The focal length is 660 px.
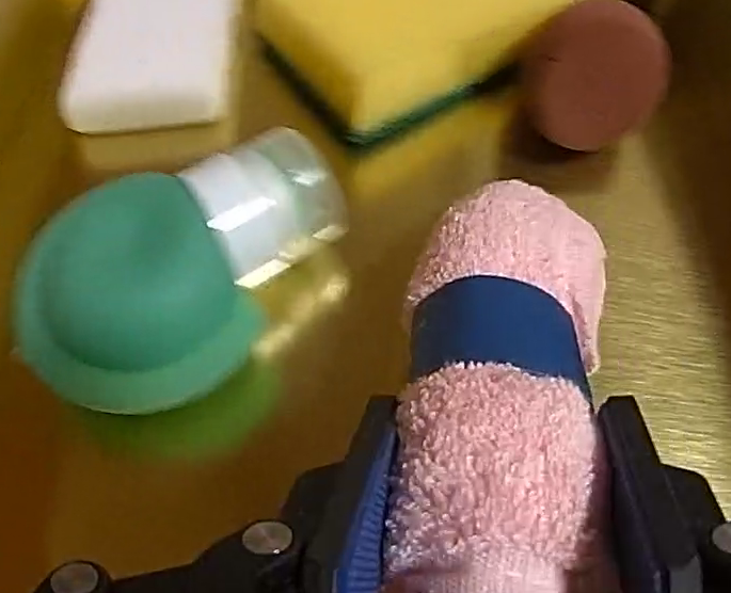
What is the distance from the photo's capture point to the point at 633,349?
185 millimetres

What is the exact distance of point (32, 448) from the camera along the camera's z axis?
16.2 cm

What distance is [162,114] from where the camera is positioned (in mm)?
209

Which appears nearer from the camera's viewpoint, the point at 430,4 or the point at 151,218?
the point at 151,218

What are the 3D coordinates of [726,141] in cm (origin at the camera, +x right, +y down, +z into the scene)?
(13.6, -5.9, 21.7)

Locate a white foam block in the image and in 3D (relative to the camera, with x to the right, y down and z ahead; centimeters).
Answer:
(159, 45), at (-7.5, -8.4, 20.9)

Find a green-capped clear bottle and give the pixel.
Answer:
[164,274]

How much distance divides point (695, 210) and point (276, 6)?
165 mm

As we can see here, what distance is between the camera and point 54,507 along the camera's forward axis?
0.511ft

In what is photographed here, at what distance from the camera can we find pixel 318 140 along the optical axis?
0.22 metres

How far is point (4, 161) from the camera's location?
0.21 m

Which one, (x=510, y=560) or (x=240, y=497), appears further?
(x=240, y=497)

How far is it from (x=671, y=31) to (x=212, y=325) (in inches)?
9.18

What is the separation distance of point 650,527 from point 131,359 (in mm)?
119

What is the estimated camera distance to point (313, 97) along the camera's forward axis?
0.738 ft

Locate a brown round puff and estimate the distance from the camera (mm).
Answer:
[599, 71], 191 mm

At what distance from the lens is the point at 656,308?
0.19 meters

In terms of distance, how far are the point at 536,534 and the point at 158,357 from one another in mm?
98

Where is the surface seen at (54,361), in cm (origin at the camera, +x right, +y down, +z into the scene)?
(-7.9, 1.7, 15.2)

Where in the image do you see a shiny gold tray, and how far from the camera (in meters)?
(730, 242), 0.205 meters

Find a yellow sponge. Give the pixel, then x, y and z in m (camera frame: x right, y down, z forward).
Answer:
(399, 18), at (0.009, -0.089, 0.199)

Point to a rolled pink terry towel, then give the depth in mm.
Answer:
(501, 413), 100 mm

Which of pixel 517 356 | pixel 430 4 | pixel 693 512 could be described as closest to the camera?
pixel 693 512
